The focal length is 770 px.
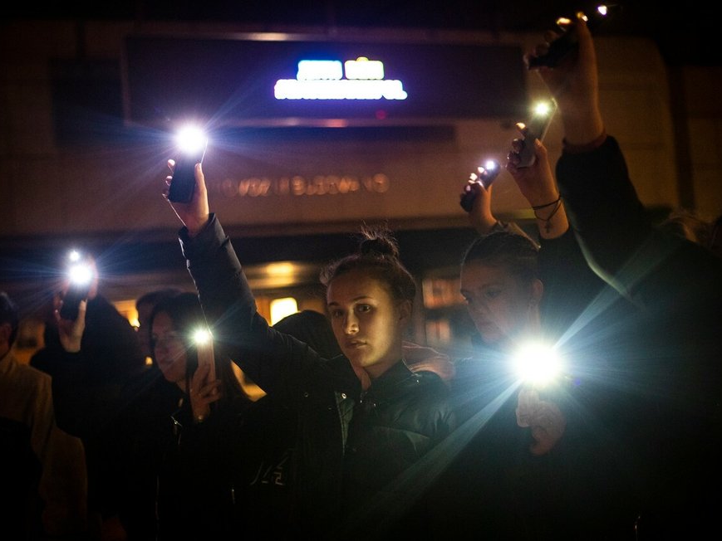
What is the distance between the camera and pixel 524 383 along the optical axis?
2186 mm

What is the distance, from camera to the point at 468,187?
300 cm

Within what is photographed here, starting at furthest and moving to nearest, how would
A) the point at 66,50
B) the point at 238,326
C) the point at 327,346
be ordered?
the point at 66,50, the point at 327,346, the point at 238,326

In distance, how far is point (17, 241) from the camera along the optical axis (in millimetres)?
6290

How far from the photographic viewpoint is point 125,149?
6530 millimetres

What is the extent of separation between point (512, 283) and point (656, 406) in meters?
0.63

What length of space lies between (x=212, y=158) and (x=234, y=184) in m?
0.30

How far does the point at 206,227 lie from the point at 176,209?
10cm

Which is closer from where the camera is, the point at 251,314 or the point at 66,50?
the point at 251,314

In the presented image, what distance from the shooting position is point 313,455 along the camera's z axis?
224 centimetres

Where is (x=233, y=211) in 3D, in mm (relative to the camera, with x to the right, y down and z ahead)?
(-1107, -514, 6678)

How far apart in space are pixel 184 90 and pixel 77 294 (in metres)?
1.61

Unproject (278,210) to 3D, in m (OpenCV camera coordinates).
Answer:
(-0.72, -0.53, 6.79)

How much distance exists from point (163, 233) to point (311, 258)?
127 cm

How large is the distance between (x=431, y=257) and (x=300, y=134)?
161 cm

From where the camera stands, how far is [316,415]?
230cm

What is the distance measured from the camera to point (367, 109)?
17.2 ft

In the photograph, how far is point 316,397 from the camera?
2.34 meters

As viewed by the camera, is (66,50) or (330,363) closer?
(330,363)

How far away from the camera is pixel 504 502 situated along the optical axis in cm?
212

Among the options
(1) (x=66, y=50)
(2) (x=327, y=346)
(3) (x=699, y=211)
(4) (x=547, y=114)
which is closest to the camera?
(4) (x=547, y=114)

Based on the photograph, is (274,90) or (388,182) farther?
(388,182)

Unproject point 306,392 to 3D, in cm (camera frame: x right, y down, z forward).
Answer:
(-17, 37, 237)
